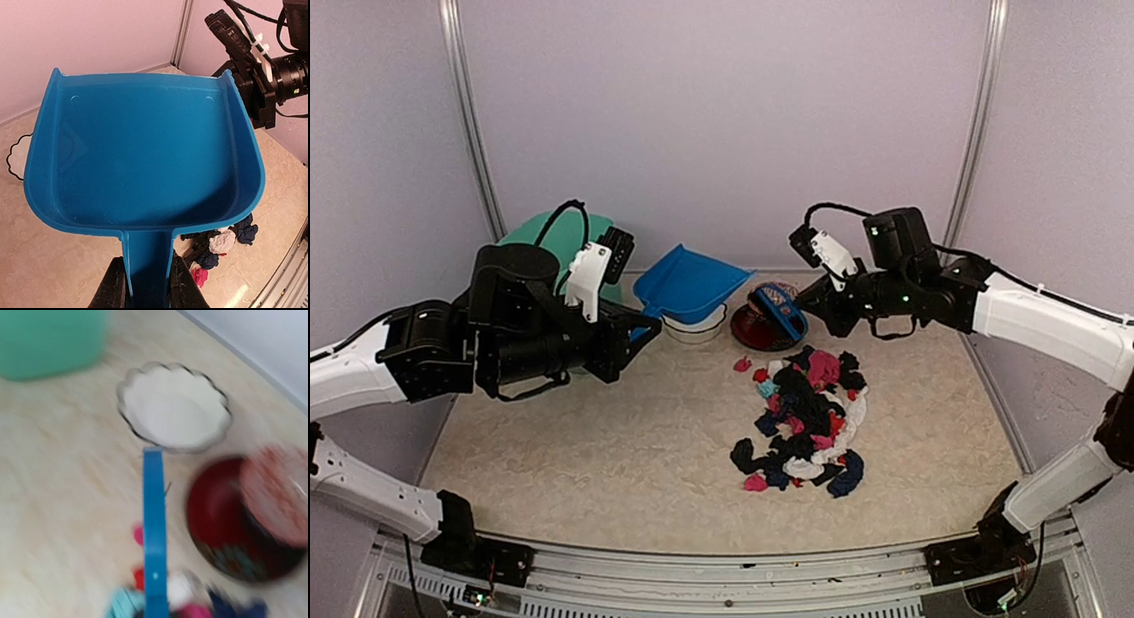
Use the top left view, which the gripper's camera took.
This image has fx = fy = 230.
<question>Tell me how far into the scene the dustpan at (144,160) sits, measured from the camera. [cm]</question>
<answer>12.0</answer>
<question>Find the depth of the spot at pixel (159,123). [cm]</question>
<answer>13.1</answer>
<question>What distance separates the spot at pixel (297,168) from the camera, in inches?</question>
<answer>23.4</answer>
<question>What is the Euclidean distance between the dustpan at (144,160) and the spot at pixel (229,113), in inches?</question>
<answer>2.4</answer>
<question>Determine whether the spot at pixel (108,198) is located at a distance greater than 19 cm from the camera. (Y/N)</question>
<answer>N.</answer>
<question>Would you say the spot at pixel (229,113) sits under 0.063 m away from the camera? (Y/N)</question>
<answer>N.</answer>
